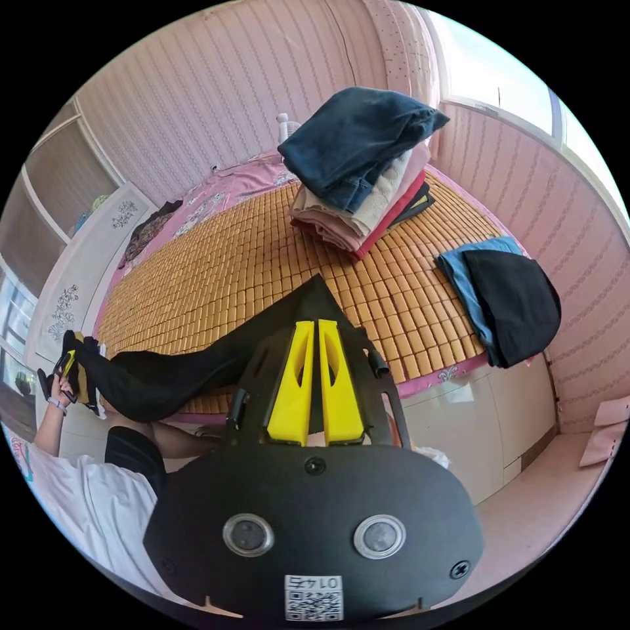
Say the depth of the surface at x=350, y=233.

The camera is 13in from the surface at x=350, y=233.

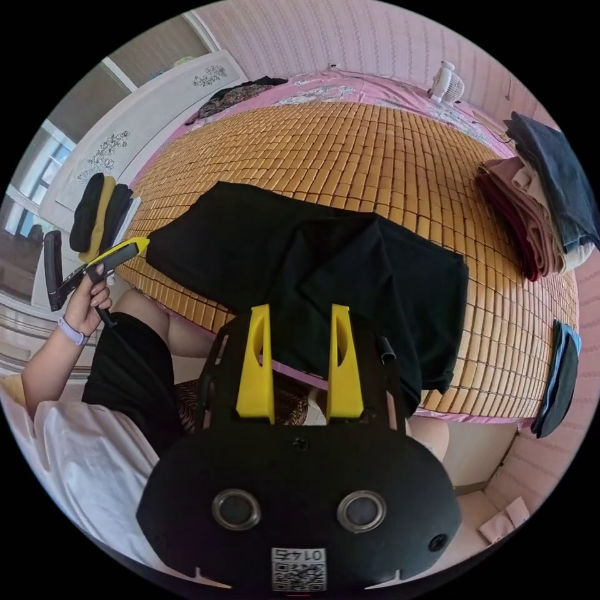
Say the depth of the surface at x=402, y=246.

The camera is 9in from the surface at x=402, y=246.

